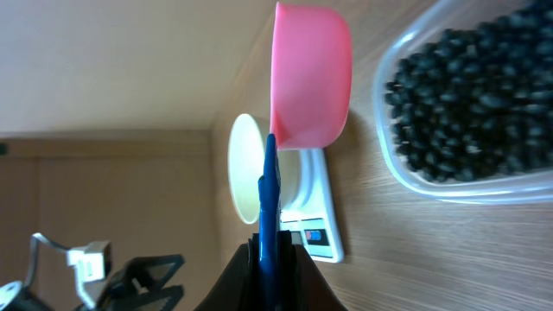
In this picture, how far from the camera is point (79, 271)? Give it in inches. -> ~13 in
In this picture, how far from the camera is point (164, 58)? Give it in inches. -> ~26 in
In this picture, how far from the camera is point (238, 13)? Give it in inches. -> ~22 in
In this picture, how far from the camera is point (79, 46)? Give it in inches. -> ~23 in
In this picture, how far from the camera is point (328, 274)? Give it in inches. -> ~16 in
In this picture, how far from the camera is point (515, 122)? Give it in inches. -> ~6 in
